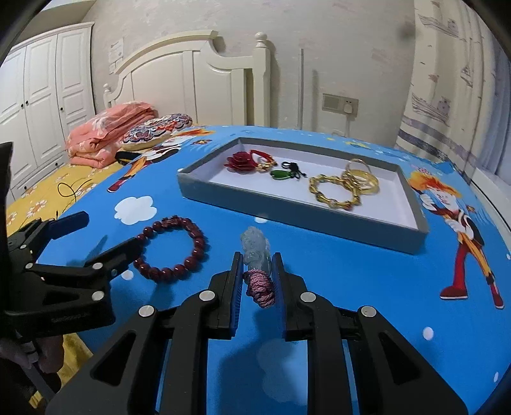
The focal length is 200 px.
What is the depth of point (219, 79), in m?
0.87
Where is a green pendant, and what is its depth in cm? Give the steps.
Position in the image: (279, 175)
Endpoints: (270, 175), (291, 175)
Span in pixels = 291 - 270 = 21 px
Actual span ≈ 2.9 cm
Distance = focal length · actual span / span in pixels = 200 · 2.9 / 21 = 27.6 cm
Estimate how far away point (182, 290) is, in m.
0.14
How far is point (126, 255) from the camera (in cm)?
11.3
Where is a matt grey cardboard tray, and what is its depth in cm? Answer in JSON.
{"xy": [270, 199], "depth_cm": 18.9}
